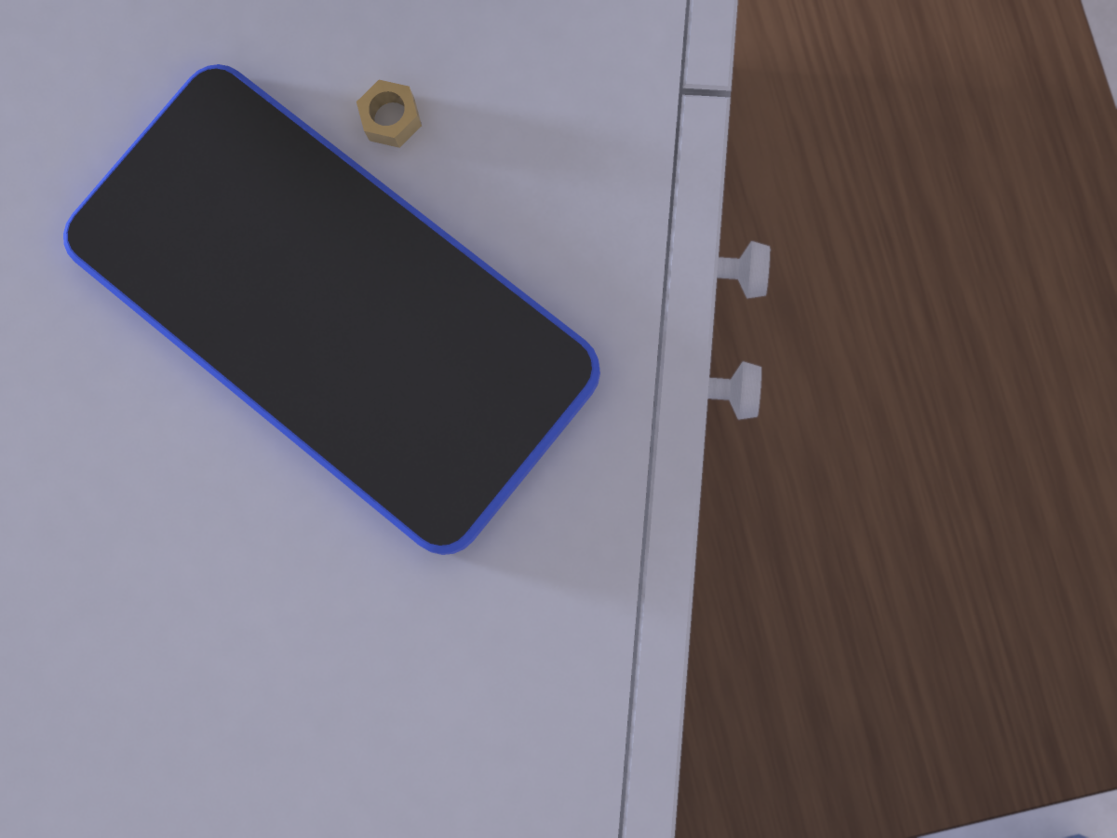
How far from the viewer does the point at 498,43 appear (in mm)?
438

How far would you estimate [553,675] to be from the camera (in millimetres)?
406

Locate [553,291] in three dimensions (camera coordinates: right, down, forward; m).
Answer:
(-0.001, -0.036, 0.424)

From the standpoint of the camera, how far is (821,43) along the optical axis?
1.049 meters

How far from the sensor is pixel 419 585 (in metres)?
0.413

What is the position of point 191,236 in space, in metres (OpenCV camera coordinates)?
(-0.105, -0.052, 0.426)

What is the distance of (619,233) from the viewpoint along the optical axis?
0.426 metres

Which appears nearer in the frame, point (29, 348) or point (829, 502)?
point (29, 348)

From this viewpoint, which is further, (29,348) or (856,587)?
(856,587)

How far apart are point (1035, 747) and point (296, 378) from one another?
69.9cm

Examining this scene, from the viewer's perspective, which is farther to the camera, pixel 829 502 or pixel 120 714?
pixel 829 502

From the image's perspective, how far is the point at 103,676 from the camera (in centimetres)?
41.5

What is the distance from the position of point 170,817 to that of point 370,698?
0.208 feet

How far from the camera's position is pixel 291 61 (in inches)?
17.39

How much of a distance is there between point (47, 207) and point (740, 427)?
24.97 inches

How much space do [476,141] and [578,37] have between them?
0.043m

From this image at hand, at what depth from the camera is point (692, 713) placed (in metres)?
0.977
